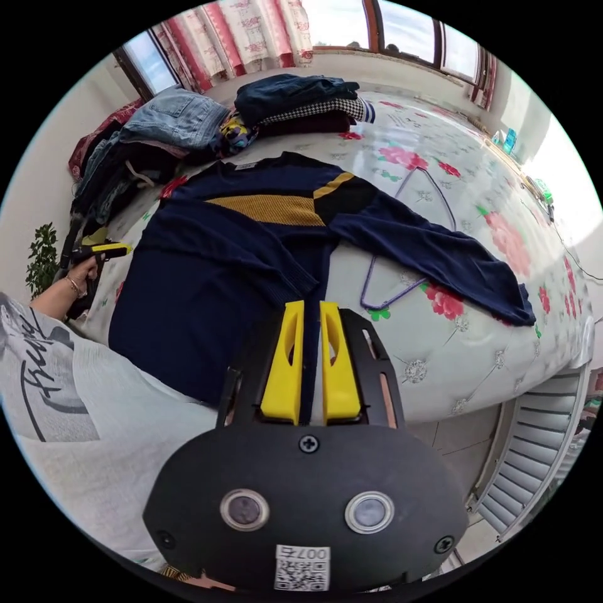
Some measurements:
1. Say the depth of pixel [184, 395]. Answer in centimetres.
The depth is 28.4 cm.
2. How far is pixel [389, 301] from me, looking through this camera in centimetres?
26.4 cm, roughly.
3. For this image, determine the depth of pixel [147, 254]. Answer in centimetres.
Around 37.3 cm.
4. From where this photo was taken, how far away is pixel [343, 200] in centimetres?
32.9 cm from the camera.
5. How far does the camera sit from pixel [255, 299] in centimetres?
Somewhere near 28.4 cm.
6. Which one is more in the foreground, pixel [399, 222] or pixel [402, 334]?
pixel [402, 334]
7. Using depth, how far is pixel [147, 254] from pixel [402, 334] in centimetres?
~63.9 cm
